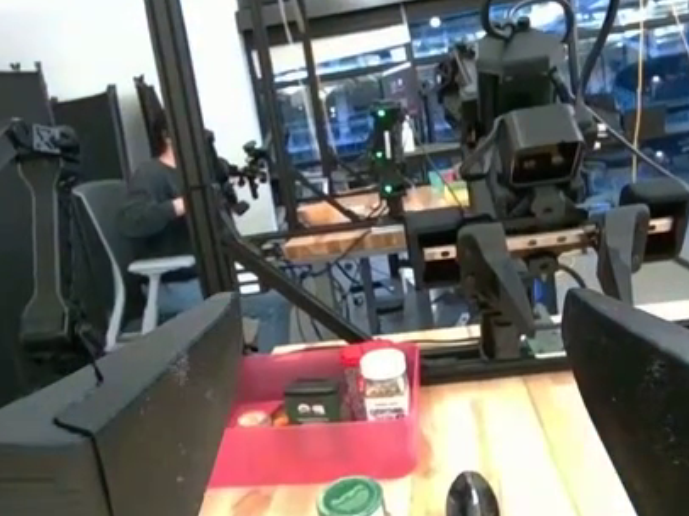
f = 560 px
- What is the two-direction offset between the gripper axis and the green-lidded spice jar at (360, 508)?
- It's 13 mm left and 231 mm down.
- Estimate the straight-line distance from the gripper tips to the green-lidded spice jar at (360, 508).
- That's about 285 mm.
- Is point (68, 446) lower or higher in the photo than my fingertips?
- In the photo, point (68, 446) appears lower than the fingertips.
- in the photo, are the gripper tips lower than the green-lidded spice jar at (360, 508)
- No.
